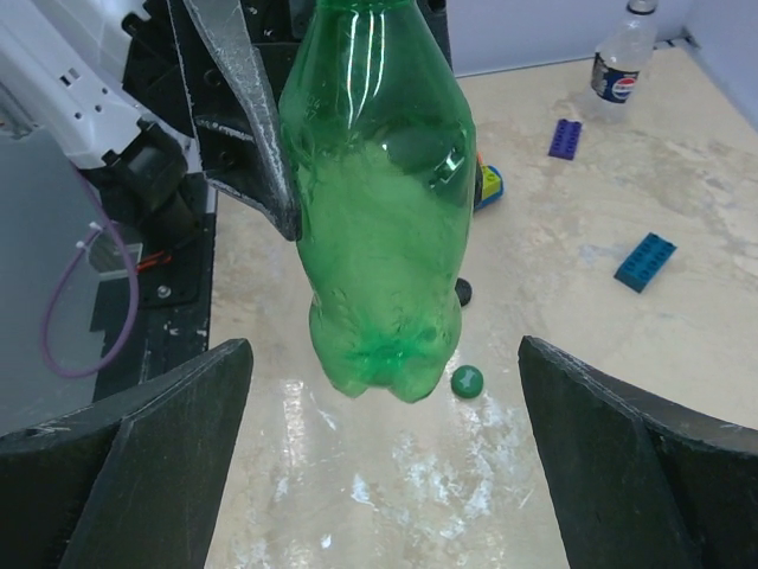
Operator: Which way does the blue brick near (654, 251) travel if it's shoved outward, away from the photo's middle, left or right?
A: right
B: left
Robot: A: right
Operator: In a Ken Burns effect going from the blue brick near (654, 251) to the green cap near (467, 382), does the view drift left or right?
A: left
B: right
Robot: A: left
Operator: To stretch a string straight from the camera to one object, which needs the shorter string, the bottle near (380, 133) or the green cap near (467, 382)?
A: the green cap
B: the bottle
Robot: B: the bottle
